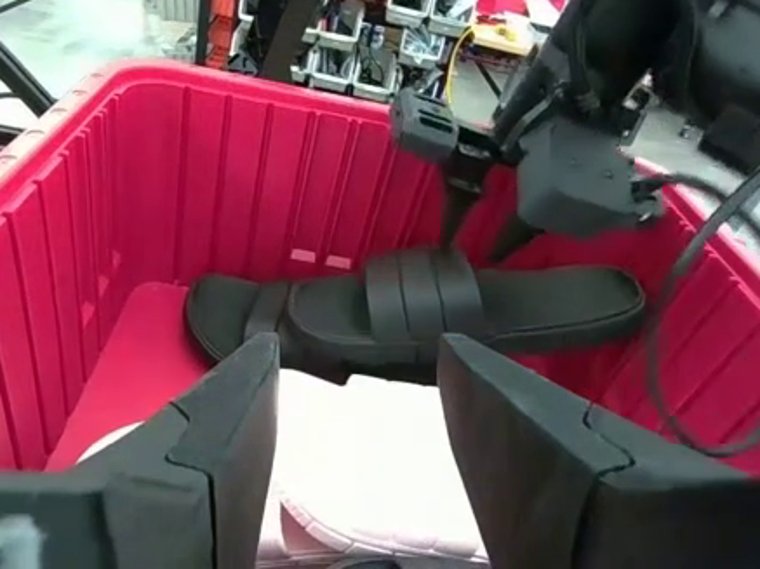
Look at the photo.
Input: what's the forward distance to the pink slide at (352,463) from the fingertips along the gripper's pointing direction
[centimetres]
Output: 15.2 cm
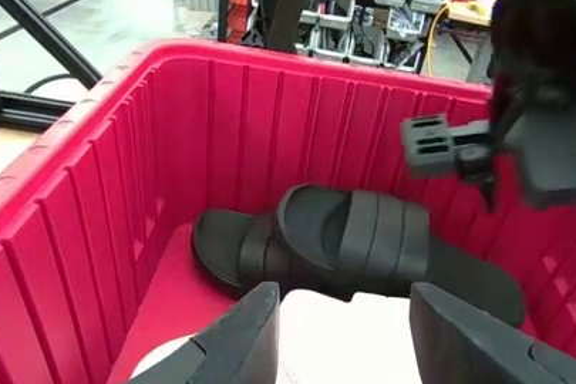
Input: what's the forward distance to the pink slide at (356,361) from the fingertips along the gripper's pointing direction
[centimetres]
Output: 16.0 cm
